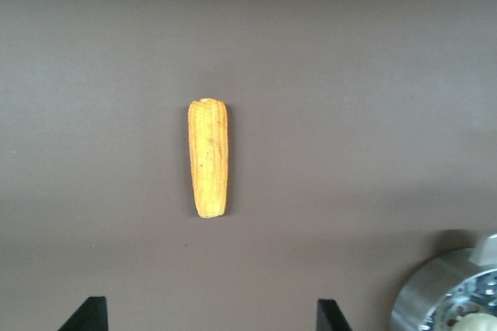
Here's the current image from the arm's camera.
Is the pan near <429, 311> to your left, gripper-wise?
No
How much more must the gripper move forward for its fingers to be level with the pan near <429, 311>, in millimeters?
Around 272 millimeters forward.
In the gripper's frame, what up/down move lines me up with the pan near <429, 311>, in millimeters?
Move 144 millimeters down.
